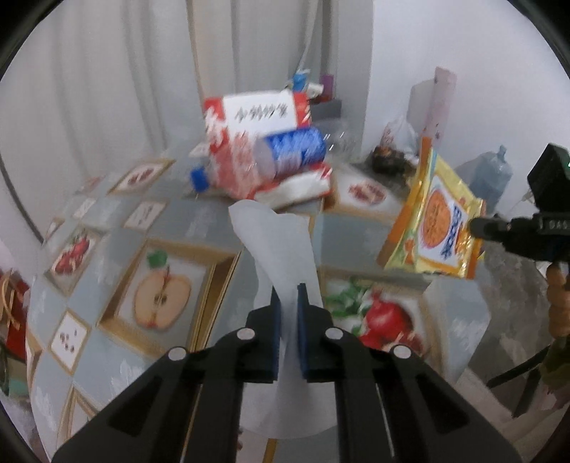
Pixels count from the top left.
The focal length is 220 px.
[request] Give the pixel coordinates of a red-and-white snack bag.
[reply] x=257, y=118
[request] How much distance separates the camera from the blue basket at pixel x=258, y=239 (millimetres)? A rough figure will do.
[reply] I can't answer that: there isn't a blue basket in the photo.
